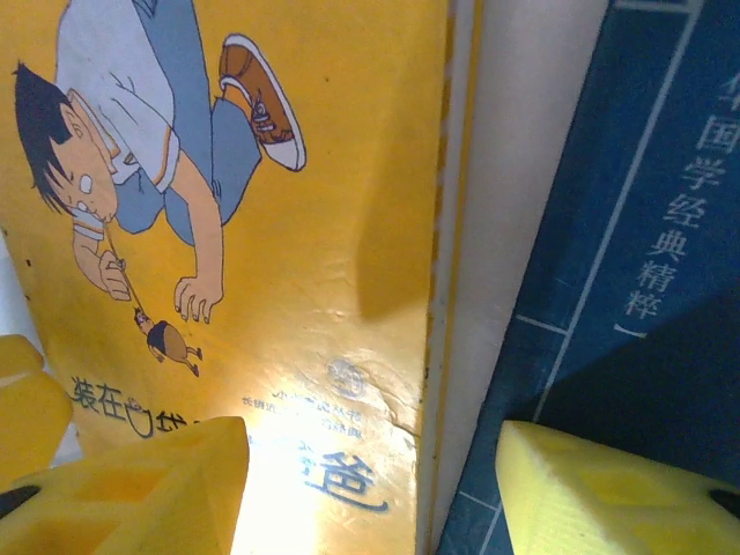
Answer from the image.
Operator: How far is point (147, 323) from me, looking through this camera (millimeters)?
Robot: approximately 122 millimeters
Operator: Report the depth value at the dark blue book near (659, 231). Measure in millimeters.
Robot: approximately 67 millimeters
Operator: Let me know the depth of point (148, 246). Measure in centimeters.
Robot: approximately 10.9 centimeters
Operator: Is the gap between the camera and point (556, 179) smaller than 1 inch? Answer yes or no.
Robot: no
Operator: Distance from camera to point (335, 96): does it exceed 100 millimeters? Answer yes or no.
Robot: no
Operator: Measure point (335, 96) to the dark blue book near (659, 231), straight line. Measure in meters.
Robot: approximately 0.053 meters
